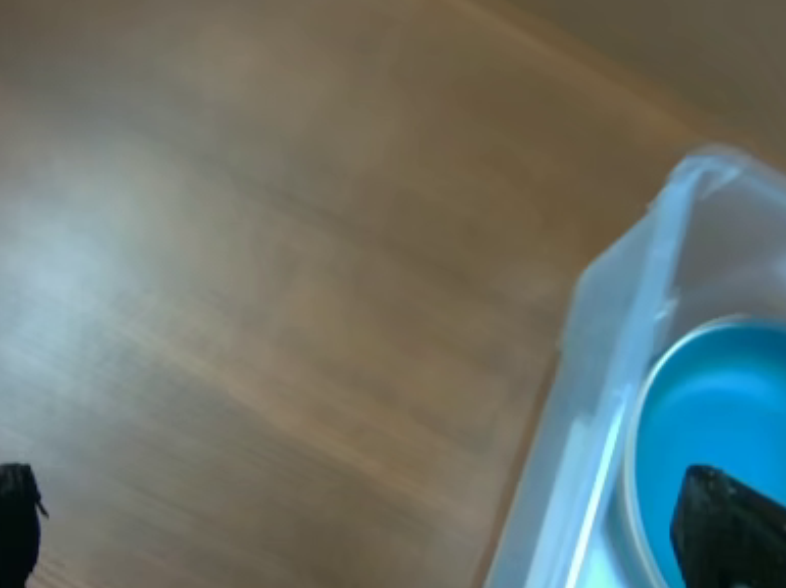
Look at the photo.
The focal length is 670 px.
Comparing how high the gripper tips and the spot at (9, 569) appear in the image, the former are higher.
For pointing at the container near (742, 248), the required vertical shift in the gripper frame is down.
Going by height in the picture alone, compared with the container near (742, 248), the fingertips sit lower.
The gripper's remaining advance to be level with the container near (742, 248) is 29.7 centimeters.
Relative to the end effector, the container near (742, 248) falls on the right.
